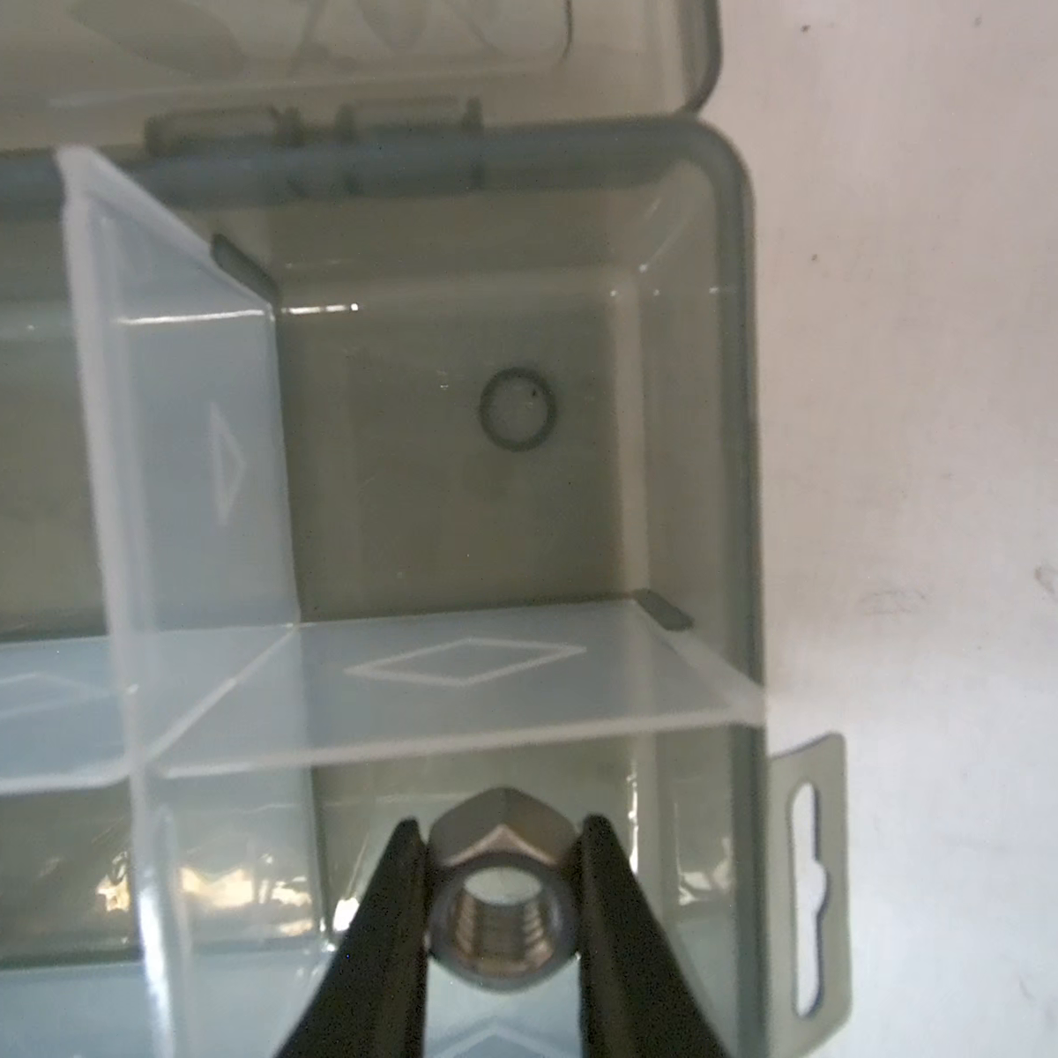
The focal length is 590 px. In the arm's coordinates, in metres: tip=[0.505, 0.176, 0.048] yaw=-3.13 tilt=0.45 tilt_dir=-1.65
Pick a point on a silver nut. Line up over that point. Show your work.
Silver nut: at (503, 905)
Where the gripper would land: (493, 863)
Error right in the image ≈ 0.002 m
Error up in the image ≈ -0.003 m
Image right, in the arm's axes = (cos(yaw), sin(yaw)) = (cos(-3.13), sin(-3.13)) = (-1.000, -0.012)
Image up, in the arm's axes = (-sin(yaw), cos(yaw)) = (0.012, -1.000)
Move = error right × image right + error up × image up = 0.002 × (-1.000, -0.012) + (-0.003) × (0.012, -1.000) = (-0.002, 0.003) m
Goal = tip + move = (0.505, 0.176) + (-0.002, 0.003) = (0.503, 0.179) m
Length of the move = √((-0.002)² + 0.003²) = 0.004 m
Lined up already (within 0.02 m)? 0.004 < 0.02, so yes
